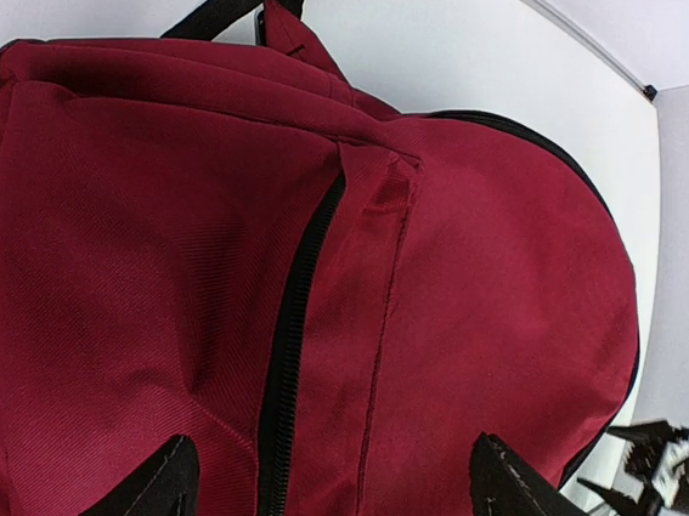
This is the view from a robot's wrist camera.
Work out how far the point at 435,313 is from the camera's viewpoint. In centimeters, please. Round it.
20
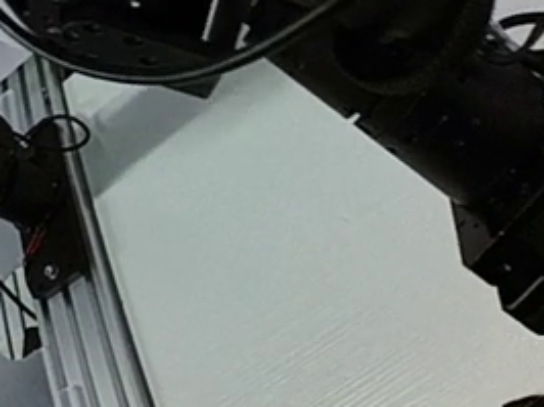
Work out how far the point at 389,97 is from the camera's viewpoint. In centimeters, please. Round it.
23
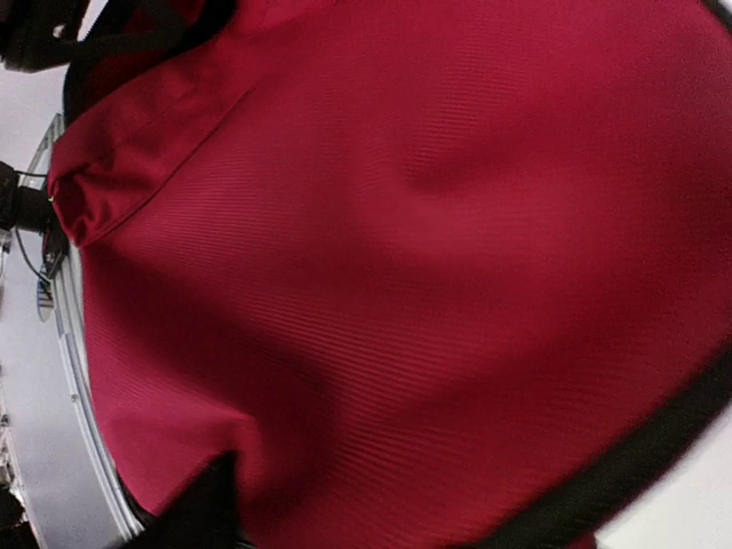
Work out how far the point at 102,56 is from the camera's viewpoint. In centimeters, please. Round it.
13
